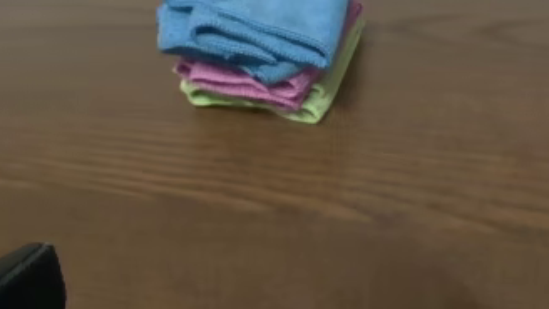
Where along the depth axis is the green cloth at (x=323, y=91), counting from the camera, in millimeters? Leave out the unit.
411

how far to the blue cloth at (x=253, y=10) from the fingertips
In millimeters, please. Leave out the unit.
294

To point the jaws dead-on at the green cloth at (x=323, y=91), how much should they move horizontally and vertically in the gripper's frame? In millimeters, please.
13 right, 116 down

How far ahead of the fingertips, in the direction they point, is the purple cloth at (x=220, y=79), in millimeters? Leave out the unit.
279

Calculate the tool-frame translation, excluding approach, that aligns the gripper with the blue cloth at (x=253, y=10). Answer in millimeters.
37 left, 50 down

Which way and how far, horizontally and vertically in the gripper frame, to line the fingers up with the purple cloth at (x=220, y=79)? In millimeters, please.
62 left, 98 down

